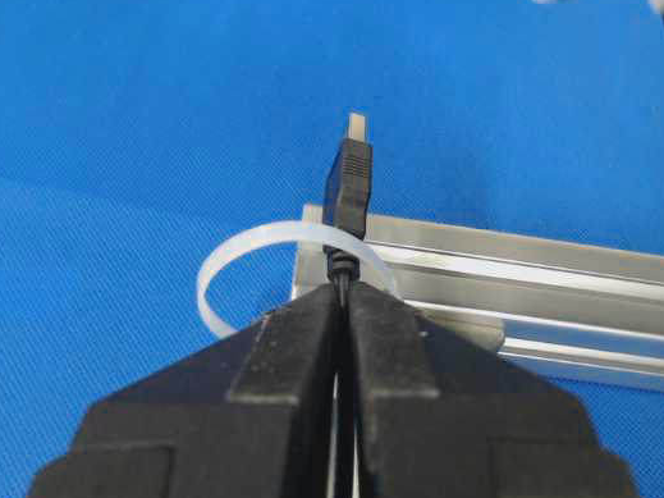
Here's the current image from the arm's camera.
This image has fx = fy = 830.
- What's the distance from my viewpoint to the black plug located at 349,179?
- 16.3 cm
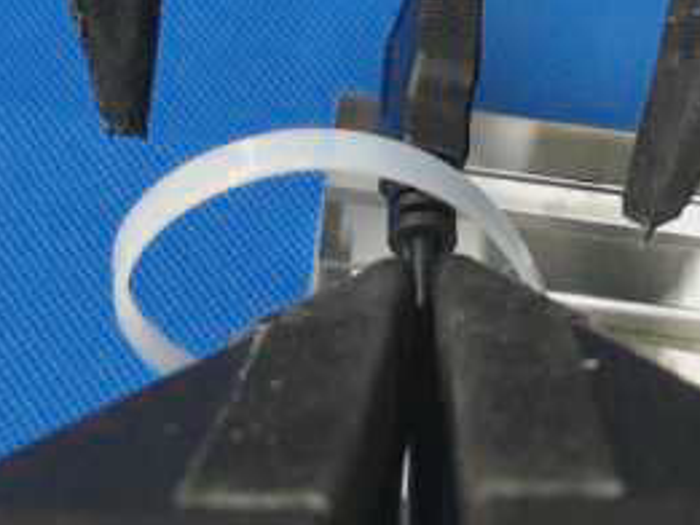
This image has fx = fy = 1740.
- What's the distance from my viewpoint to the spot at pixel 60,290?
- 24.5 cm
